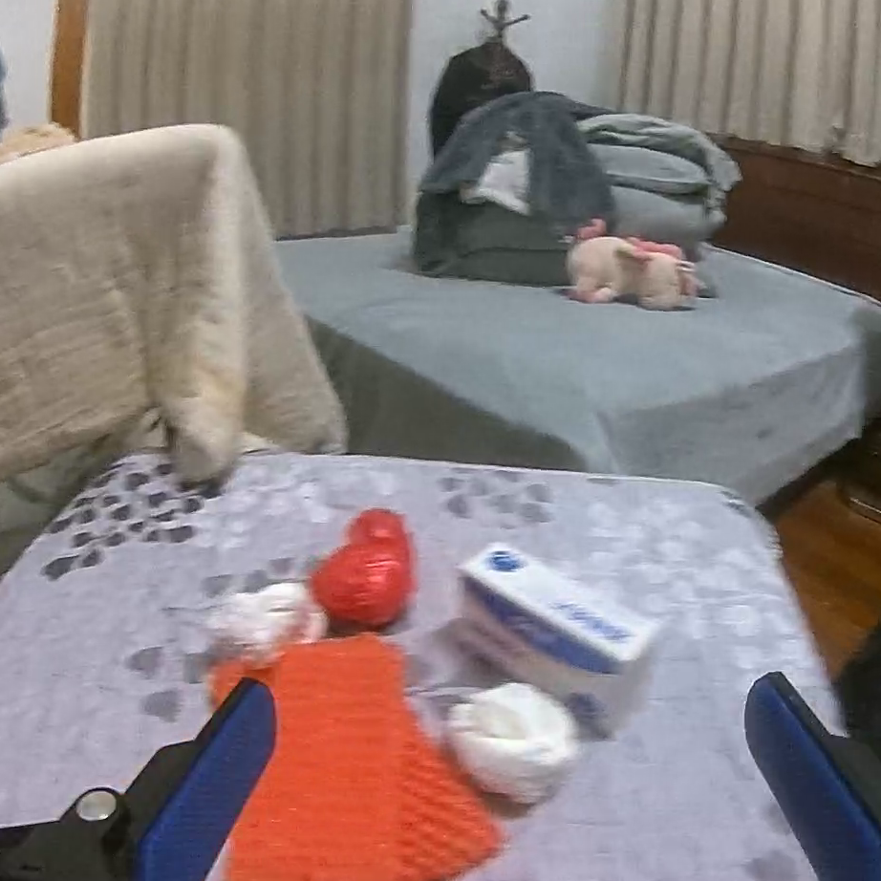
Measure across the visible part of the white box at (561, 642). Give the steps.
Real size ≈ 10.3 cm
Endpoints: (461, 590), (643, 686)
Size in the image = sqrt((643 - 461)^2 + (686 - 590)^2) = 206 px
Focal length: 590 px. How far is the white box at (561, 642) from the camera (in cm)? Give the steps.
Distance from the camera = focal length * real size / size in the image = 590 * 10.3 / 206 = 29.5 cm
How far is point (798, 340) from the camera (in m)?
1.18
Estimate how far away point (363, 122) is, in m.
2.15
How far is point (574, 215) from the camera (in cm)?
126.8
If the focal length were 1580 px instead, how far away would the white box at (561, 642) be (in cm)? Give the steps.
Distance from the camera = focal length * real size / size in the image = 1580 * 10.3 / 206 = 79.0 cm
